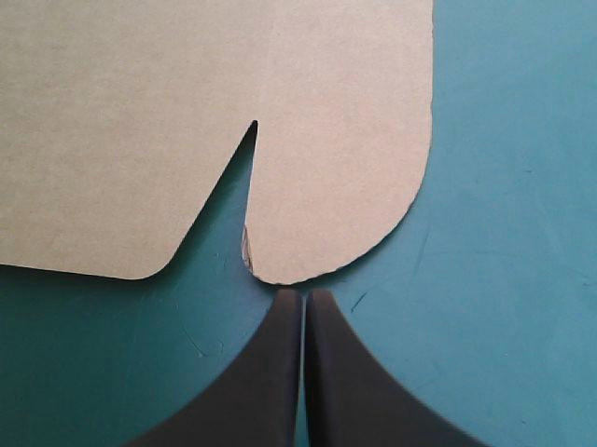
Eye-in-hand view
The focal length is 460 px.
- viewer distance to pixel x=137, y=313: 8.9 inches
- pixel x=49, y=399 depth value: 8.4 inches
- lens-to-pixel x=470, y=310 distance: 8.6 inches
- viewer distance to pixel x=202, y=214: 9.7 inches
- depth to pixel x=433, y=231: 9.3 inches
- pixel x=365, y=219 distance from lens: 9.4 inches
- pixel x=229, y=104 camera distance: 10.7 inches
